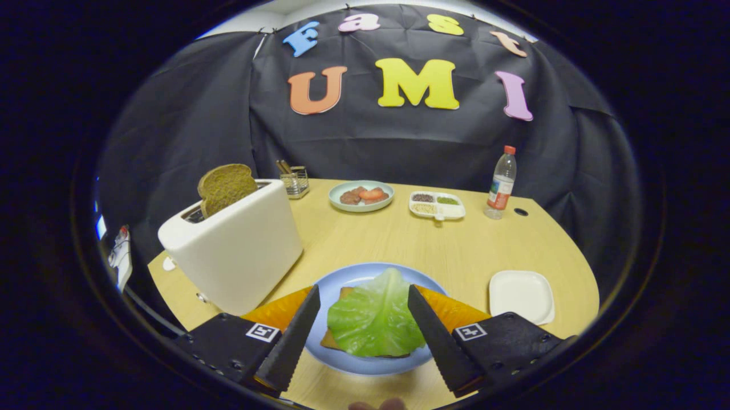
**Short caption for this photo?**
Gripper over a sandwich in progress

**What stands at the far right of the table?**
It's a clear plastic bottle with a red cap.

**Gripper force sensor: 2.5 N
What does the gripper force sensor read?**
The gripper force sensor reads 2.5 N.

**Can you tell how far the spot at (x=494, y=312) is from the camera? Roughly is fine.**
0.18m

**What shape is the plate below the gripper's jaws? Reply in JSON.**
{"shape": "round"}

